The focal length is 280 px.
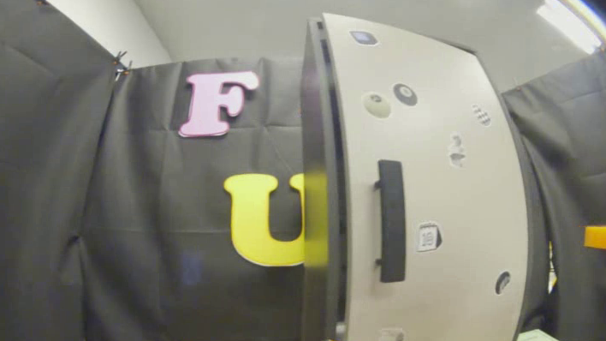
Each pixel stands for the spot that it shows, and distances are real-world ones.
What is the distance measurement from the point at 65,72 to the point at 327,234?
1104 mm

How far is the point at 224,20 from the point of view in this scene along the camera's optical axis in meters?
2.131

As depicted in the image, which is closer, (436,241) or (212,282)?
(436,241)

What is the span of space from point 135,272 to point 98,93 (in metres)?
0.857

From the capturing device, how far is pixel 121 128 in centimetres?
91.8

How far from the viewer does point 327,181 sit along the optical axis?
0.369 metres

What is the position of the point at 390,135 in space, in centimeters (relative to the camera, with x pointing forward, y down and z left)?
(34.1, -5.3, -11.4)

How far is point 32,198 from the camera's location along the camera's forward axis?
51.9 cm

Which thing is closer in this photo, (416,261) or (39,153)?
(416,261)

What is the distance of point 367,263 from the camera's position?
0.934ft

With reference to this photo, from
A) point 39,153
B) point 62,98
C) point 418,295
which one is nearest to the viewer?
point 418,295

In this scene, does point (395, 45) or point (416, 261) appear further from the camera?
point (395, 45)

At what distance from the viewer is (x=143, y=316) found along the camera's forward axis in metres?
0.681

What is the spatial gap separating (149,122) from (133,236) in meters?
0.509

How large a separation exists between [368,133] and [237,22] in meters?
2.491

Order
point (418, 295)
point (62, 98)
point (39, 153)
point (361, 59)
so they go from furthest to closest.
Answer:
point (62, 98)
point (39, 153)
point (361, 59)
point (418, 295)

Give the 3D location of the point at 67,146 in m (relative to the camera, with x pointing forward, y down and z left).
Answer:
(0.706, -0.141, 0.818)

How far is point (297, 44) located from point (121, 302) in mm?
2735

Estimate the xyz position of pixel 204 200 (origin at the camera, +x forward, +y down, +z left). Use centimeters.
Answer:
(85.6, 10.9, 32.2)

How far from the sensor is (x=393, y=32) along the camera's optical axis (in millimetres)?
427

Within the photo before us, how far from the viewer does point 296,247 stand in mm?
803

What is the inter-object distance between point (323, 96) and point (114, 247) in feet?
2.789

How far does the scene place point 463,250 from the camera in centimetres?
30.9
